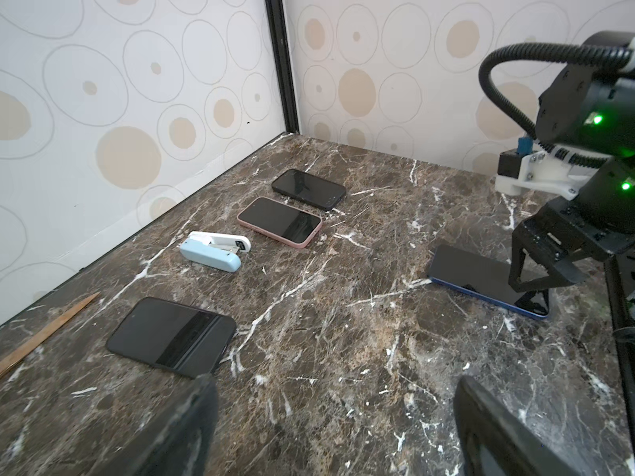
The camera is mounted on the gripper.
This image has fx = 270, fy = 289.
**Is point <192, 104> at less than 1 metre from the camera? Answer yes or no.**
yes

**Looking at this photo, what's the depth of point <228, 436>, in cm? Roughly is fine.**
27 centimetres

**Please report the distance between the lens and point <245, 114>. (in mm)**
684 millimetres

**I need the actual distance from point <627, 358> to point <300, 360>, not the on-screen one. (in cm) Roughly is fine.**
36 centimetres

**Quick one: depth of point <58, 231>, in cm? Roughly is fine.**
46 centimetres

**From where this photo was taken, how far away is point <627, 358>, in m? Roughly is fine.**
0.27 metres

